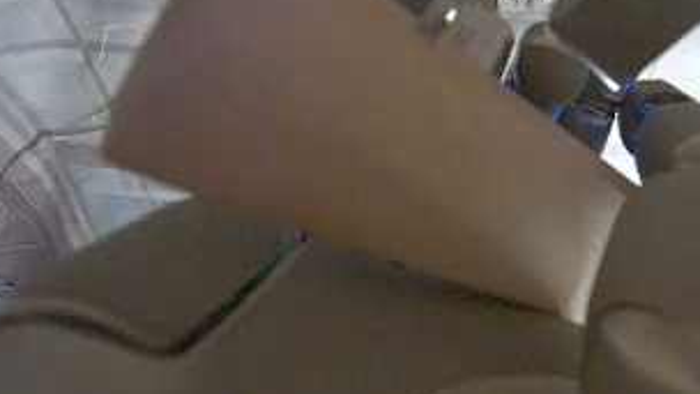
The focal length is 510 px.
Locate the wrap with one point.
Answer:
(353, 141)

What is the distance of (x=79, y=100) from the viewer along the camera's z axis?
601mm

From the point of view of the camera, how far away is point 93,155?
0.648 meters

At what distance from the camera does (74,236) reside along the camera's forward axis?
0.750 metres

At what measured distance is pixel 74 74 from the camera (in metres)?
0.577
